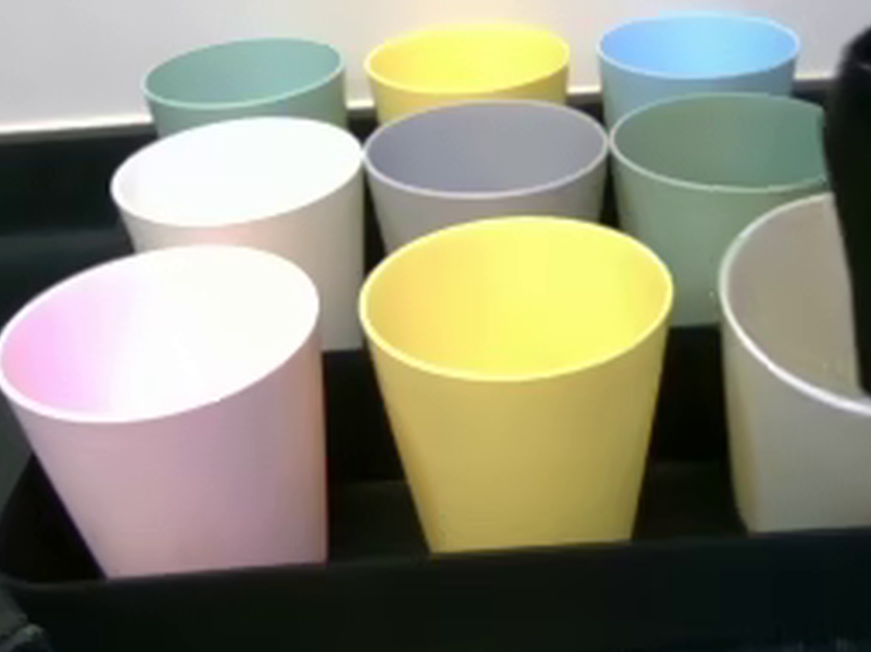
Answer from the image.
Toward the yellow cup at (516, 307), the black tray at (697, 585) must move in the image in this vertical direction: up.
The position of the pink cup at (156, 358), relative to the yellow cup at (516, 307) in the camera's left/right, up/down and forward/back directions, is 99 mm to the left, 15 mm down and 14 mm back.
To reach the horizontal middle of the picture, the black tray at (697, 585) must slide left.
